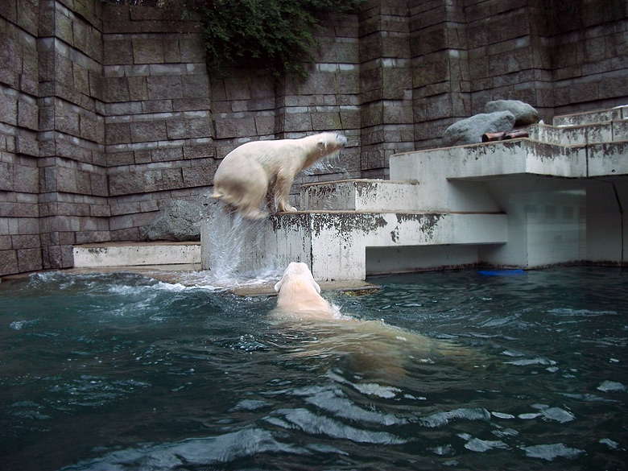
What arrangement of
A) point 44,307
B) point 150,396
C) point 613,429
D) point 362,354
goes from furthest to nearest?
1. point 44,307
2. point 362,354
3. point 150,396
4. point 613,429

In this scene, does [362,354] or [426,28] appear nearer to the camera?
[362,354]

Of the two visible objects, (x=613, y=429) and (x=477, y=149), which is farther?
(x=477, y=149)

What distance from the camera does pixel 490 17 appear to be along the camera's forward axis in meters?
12.8

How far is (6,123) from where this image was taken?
28.7 feet

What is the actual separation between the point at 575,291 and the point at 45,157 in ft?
29.1

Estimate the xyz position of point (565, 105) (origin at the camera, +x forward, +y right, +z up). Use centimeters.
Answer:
(1209, 574, 296)

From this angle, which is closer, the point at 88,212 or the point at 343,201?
the point at 343,201

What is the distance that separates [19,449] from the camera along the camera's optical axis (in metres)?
2.04

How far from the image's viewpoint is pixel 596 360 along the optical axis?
10.1ft

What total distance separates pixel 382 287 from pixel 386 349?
3116 millimetres

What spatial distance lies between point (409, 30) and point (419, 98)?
6.05 ft

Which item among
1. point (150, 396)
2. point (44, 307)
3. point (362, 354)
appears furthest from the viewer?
point (44, 307)

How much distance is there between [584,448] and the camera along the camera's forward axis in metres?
2.00

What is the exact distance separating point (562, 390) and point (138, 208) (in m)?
10.8

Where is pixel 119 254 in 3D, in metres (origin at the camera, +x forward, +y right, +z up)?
(9.54, -3.50, -0.35)

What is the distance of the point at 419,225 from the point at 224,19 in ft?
26.6

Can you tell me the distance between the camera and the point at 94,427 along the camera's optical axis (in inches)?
88.2

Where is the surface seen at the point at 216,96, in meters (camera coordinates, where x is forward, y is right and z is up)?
(12.86, -2.36, 3.38)

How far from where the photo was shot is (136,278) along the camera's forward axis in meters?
7.19

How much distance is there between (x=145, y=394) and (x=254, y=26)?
37.1ft

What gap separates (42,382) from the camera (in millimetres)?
2848

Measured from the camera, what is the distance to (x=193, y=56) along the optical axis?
12352 mm
